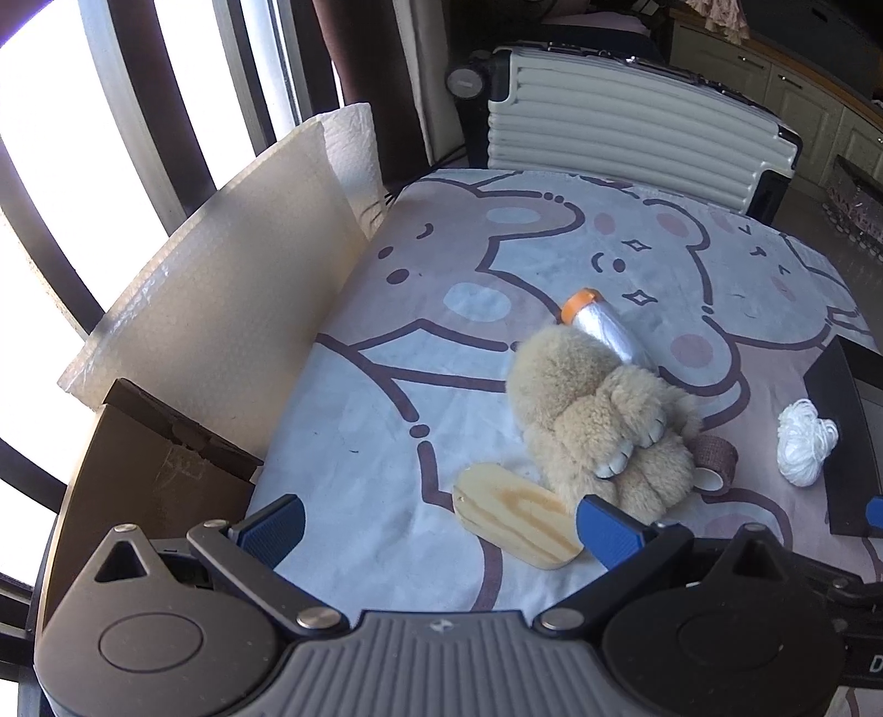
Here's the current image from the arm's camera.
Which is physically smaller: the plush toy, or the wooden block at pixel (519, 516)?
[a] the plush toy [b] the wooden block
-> [b]
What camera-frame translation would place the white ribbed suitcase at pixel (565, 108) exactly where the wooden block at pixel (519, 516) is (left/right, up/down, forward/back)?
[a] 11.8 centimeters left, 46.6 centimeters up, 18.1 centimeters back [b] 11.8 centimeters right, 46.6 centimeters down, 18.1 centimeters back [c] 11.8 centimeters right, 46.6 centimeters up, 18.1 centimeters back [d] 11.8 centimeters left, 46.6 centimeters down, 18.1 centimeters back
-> [d]
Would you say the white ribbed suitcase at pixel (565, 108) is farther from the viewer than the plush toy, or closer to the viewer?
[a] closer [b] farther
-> [b]
